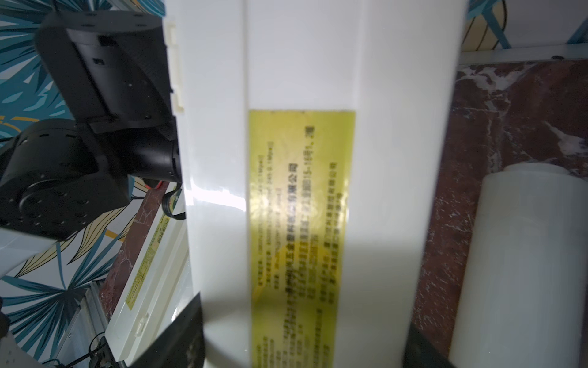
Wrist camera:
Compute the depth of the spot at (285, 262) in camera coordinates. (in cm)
6.7 cm
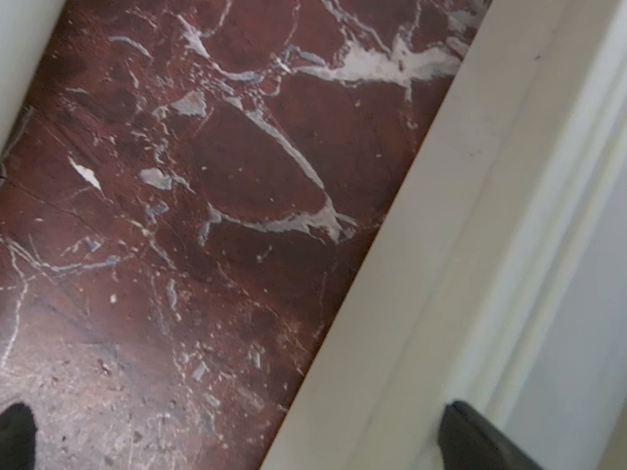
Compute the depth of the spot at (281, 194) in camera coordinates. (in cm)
17.3 cm
